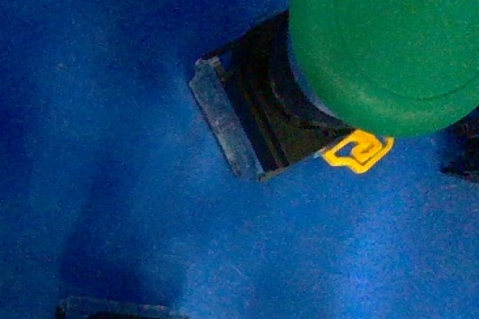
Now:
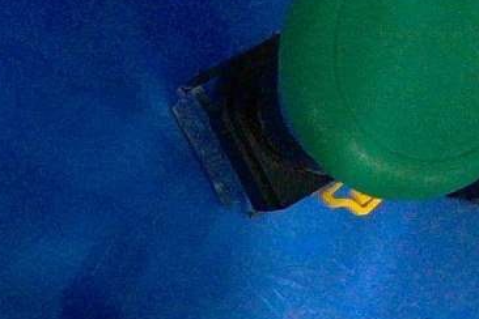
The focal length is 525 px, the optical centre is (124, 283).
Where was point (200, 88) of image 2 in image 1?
[217, 59]
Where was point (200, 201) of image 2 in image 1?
[213, 170]
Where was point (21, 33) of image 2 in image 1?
[54, 11]
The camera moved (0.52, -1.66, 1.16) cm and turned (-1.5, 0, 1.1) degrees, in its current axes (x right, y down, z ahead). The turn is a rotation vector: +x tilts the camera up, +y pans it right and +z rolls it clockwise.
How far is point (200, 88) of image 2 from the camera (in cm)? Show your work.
In image 1: (217, 59)
Lens distortion: small
Corrected for the turn = (217, 59) rotated by (1.5, 0, -1.1) degrees = (214, 41)
Disparity in y = 41 - 88 = -47 px
Pixels from centre = 41 - 283 = -242 px
Depth = (focal length * move down - pixels from centre * move ahead) / disparity = (525 * (-1.66) - (-242) * 1.16) / (-47) = (-871.5 - (-280.72)) / (-47) = -590.78 / (-47) = 12.6 cm
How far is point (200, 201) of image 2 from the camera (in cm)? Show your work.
In image 1: (213, 170)
Lens distortion: small
Corrected for the turn = (213, 170) rotated by (1.5, 0, -1.1) degrees = (211, 154)
Disparity in y = 154 - 201 = -47 px
Pixels from centre = 154 - 283 = -129 px
Depth = (focal length * move down - pixels from centre * move ahead) / disparity = (525 * (-1.66) - (-129) * 1.16) / (-47) = (-871.5 - (-149.64)) / (-47) = -721.86 / (-47) = 15.4 cm
